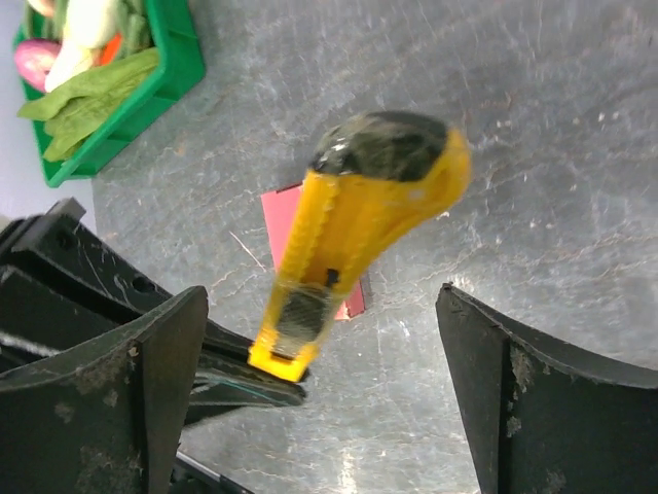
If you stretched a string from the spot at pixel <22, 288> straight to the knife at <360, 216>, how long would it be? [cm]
Looks like 11.9 cm.
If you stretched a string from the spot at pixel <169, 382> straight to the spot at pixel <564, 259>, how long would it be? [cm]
Looks like 26.1 cm.
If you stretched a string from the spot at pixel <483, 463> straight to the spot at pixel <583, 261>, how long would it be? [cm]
Looks like 20.8 cm.
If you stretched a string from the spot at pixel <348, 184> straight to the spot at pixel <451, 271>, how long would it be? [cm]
Looks like 25.1 cm.
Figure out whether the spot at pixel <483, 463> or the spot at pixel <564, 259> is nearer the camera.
The closer one is the spot at pixel <483, 463>.
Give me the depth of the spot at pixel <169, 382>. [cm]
11.3 cm.
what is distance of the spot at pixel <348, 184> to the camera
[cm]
About 8.8 cm from the camera.
